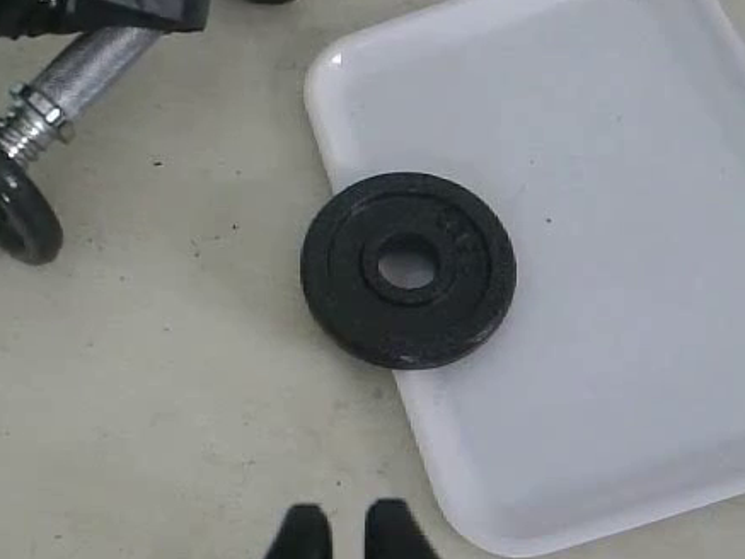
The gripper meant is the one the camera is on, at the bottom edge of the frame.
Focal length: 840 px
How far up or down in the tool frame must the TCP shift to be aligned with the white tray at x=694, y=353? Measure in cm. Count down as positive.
5.7
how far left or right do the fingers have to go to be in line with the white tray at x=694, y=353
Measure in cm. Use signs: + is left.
-14.6
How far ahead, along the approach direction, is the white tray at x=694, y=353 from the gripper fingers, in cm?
22.1
